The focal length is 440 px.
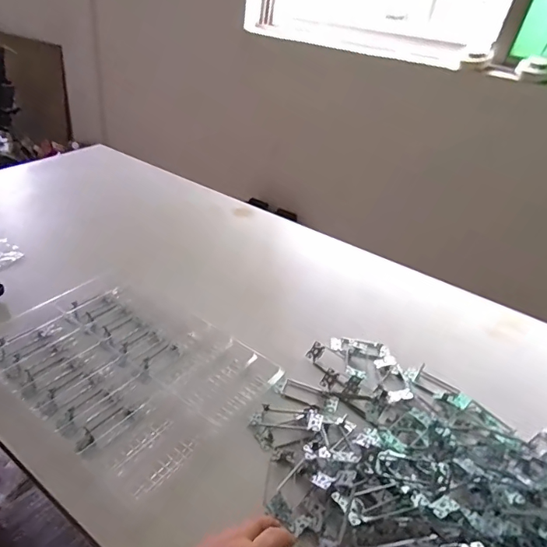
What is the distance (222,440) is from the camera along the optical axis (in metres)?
0.62

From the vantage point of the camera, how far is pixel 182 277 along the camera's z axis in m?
0.93

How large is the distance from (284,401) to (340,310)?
12.32 inches

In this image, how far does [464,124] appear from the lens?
160.0 cm

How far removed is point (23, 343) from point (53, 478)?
0.26m

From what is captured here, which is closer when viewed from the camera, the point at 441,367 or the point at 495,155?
the point at 441,367

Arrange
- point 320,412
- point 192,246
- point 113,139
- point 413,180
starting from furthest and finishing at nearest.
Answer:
point 113,139, point 413,180, point 192,246, point 320,412

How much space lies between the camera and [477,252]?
5.754 ft

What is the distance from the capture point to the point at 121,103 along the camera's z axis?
247.3 cm

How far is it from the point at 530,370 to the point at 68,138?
2.59 meters

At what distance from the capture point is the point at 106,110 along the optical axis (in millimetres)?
2481

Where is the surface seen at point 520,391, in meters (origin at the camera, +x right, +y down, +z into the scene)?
(0.437, 0.219, 0.846)

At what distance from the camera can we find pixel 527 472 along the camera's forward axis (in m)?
0.64

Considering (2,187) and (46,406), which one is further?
(2,187)

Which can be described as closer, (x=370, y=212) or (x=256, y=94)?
(x=256, y=94)

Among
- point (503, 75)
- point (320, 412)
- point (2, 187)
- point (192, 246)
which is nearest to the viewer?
point (320, 412)

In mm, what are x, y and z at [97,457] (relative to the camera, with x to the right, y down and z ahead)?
(-240, 252, 549)

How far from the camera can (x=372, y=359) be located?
0.80m

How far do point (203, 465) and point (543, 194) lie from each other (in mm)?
1508

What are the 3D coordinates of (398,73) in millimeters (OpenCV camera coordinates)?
(382, -623, 1560)

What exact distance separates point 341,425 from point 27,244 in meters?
0.79

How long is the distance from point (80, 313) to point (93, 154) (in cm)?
86.2

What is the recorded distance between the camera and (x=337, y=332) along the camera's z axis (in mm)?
920
